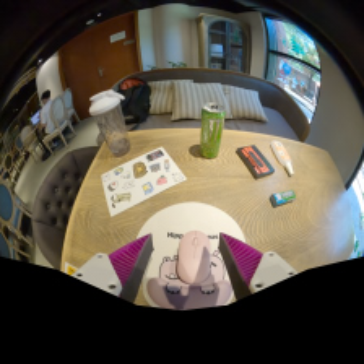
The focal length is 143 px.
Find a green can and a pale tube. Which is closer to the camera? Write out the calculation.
Green can: at (210, 132), depth ~ 33.3 cm
Pale tube: at (283, 156), depth ~ 37.8 cm
Compare the depths: 33.3 < 37.8
Closer to the camera: green can
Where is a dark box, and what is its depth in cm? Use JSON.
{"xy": [254, 159], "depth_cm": 37.8}
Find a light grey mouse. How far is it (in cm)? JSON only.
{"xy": [184, 260], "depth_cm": 23.0}
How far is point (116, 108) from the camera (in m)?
0.313
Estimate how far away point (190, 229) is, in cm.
28.2
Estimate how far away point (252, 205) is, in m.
0.309
